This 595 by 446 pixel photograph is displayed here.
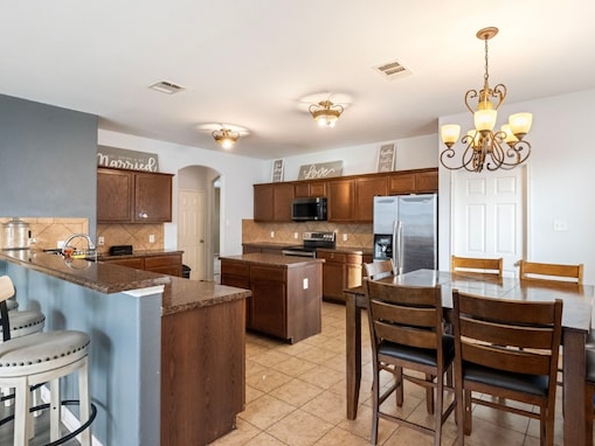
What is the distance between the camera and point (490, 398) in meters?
2.72

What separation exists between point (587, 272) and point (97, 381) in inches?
168

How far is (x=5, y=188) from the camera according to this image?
3.59 metres

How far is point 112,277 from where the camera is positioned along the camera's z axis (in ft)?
5.82

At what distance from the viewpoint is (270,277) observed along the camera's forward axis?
3.85 meters

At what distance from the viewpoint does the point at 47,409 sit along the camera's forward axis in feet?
7.97

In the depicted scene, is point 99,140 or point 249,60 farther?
point 99,140

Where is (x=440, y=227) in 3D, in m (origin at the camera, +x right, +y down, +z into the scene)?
(1.80, 0.05, 4.47)

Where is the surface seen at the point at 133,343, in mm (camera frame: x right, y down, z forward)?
(-782, 579, 1694)

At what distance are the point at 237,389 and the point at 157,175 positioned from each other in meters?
4.00

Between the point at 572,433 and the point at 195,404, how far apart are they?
1.90m

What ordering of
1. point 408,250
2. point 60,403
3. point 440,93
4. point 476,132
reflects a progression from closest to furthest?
point 60,403, point 476,132, point 440,93, point 408,250

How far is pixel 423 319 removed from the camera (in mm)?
1895

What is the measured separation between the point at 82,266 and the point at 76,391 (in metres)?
0.83

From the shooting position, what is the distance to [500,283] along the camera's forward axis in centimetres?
271

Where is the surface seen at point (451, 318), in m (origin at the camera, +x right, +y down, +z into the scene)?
(0.83, 0.51, 1.91)

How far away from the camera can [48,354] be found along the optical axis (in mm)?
1613

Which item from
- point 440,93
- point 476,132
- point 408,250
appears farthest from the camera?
point 408,250

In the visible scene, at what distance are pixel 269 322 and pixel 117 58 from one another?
9.42 feet

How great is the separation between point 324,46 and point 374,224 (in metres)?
3.15

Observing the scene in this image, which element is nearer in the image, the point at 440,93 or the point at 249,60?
the point at 249,60

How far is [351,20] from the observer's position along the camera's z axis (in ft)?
7.46

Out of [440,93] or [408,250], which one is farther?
[408,250]
